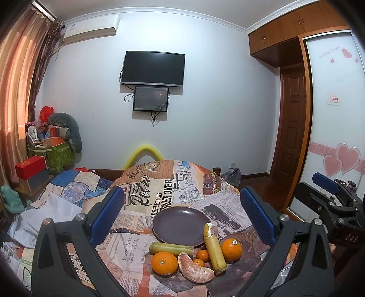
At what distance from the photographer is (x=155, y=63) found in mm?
1393

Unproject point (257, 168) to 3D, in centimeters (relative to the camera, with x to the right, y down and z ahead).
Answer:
(132.4, 37.0, 222.6)

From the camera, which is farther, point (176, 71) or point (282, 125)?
point (282, 125)

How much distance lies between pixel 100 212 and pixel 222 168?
2075 mm

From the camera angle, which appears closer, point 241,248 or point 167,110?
point 241,248

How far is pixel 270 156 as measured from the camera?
2196 mm

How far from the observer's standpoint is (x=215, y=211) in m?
0.500

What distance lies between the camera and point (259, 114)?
6.447 ft

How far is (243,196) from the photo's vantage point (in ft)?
0.352

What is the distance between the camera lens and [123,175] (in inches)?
37.63

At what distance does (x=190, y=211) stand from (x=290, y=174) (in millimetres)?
2079

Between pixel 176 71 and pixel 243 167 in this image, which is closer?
pixel 176 71

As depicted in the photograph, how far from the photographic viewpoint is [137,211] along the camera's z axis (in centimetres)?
45.9

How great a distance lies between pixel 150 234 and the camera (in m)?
0.359

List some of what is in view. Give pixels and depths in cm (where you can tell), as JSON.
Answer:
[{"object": "dark plate", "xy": [180, 222], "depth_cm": 43.1}, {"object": "newsprint-patterned cloth", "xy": [159, 201], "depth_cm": 56.6}, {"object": "peeled citrus segment", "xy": [195, 270]}]

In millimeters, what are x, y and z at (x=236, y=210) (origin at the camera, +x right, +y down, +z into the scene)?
(225, 266, 522)

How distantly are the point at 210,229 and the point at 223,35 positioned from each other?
2.303 metres

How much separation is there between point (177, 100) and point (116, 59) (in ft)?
3.152
